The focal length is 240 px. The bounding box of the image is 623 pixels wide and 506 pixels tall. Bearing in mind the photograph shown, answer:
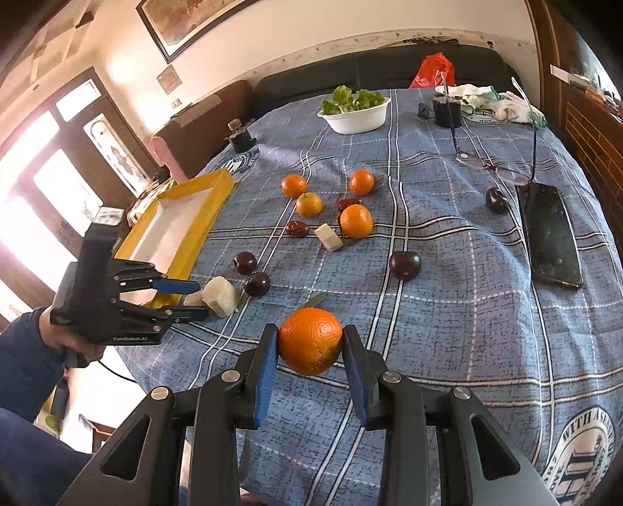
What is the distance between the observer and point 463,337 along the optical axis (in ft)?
0.502

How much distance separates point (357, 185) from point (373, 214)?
46 mm

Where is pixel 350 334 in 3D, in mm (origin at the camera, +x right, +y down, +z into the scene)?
(20, 31, 109)

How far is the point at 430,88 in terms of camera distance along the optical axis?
46.3cm

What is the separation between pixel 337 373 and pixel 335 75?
67.58 inches

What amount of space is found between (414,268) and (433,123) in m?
0.363

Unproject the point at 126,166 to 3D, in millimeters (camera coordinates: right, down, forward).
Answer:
(-2487, -1397, 2345)

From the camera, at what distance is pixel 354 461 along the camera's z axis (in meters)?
0.126

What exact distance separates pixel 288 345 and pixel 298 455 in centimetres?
10.7

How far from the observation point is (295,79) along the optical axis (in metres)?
1.329

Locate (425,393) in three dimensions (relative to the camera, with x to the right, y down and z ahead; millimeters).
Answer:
(42, 45, 70)

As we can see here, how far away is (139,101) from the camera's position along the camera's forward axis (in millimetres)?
1877

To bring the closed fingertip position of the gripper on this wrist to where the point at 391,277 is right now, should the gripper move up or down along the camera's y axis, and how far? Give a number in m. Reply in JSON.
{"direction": "up", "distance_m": 0.027}

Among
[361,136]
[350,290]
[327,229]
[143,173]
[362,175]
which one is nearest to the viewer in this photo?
[350,290]

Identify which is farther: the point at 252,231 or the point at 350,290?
the point at 252,231

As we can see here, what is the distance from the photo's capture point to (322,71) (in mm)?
1220

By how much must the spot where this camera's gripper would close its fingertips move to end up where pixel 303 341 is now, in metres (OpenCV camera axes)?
(-0.003, -0.002, -0.021)

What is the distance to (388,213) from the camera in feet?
0.869

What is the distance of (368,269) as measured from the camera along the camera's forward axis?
0.230 m

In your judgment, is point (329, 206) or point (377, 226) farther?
point (329, 206)

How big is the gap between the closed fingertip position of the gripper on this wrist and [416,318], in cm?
10.3

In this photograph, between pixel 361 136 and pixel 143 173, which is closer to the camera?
pixel 361 136

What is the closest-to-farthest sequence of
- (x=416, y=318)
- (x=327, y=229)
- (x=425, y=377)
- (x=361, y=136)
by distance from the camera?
1. (x=425, y=377)
2. (x=416, y=318)
3. (x=327, y=229)
4. (x=361, y=136)

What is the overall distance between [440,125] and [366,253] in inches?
13.42

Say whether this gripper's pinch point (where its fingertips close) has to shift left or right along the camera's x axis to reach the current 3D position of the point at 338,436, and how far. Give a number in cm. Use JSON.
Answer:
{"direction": "right", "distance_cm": 2.1}

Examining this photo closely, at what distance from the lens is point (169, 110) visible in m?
1.968

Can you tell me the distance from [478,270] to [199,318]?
28.6 cm
